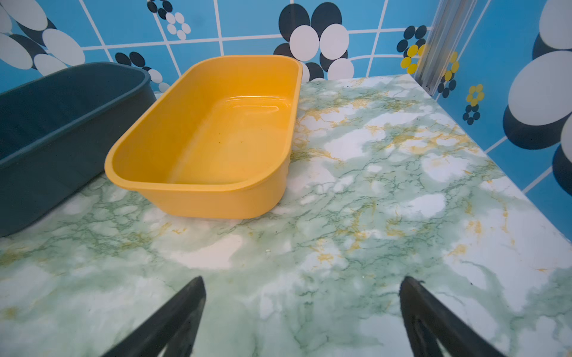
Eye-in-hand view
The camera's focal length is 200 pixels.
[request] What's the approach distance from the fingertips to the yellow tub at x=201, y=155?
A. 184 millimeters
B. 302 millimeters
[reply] A
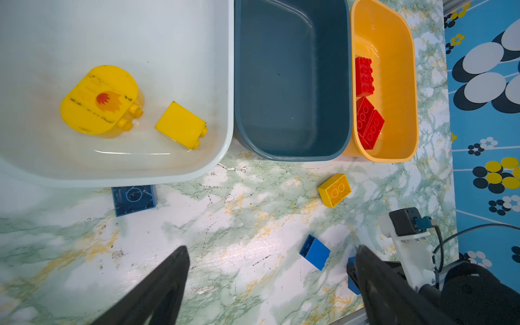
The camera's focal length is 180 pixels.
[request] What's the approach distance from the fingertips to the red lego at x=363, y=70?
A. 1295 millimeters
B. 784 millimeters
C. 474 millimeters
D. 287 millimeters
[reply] D
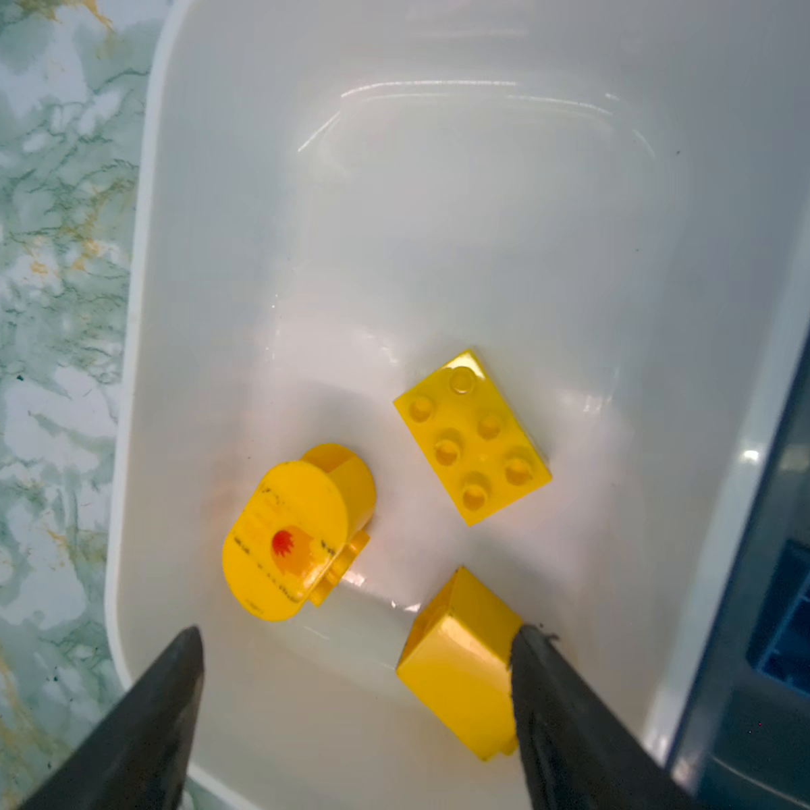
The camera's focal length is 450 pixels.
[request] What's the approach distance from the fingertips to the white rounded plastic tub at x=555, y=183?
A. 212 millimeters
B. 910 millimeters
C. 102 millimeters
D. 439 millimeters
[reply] C
